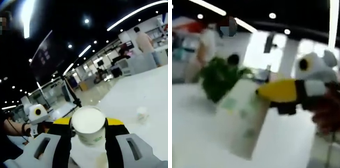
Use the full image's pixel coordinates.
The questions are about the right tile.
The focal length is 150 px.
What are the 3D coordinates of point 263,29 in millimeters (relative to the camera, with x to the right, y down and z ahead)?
(274, -2227, 5685)

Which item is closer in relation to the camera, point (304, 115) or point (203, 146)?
point (203, 146)

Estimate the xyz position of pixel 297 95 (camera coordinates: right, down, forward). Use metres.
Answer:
(0.052, 0.013, 0.180)

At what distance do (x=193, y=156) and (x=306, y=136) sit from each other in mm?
624

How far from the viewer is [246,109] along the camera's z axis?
162mm

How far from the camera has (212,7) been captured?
12.610ft

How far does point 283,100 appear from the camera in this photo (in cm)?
17.4

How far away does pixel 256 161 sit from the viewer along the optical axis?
0.462 meters

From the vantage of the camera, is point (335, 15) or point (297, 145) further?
point (335, 15)

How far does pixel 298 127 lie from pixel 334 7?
8.057ft

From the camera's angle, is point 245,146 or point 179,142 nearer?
point 245,146

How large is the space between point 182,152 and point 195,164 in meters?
0.071

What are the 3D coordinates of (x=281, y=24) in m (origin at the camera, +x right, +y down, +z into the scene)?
(0.852, -2.090, 4.846)

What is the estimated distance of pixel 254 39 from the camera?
5804 millimetres

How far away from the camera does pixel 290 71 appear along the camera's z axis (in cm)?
521.8

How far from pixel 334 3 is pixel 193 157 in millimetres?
2810

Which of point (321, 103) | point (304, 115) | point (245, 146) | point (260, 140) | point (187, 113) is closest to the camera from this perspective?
point (245, 146)

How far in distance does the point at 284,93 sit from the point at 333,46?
540.5cm

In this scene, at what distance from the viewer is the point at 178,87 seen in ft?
3.763

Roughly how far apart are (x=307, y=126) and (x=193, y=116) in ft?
2.435

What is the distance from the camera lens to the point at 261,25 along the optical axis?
564.7cm

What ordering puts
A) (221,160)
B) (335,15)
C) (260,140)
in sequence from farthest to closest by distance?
(335,15)
(260,140)
(221,160)

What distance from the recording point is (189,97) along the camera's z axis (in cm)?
97.1
